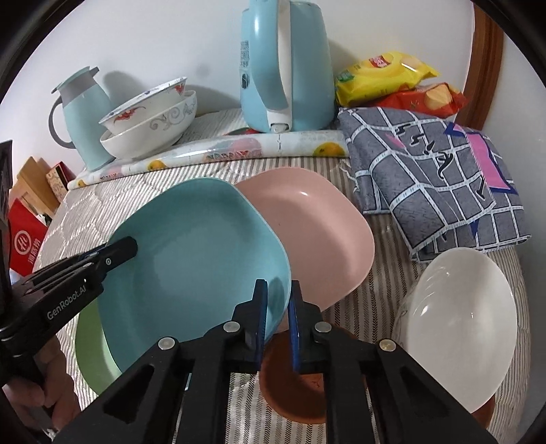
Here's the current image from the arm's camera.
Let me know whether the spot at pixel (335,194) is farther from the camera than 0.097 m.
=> yes
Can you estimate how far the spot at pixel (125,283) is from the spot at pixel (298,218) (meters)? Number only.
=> 0.17
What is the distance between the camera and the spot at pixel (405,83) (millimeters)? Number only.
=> 208
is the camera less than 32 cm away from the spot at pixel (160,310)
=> yes
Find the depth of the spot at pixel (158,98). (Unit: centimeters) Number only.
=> 22
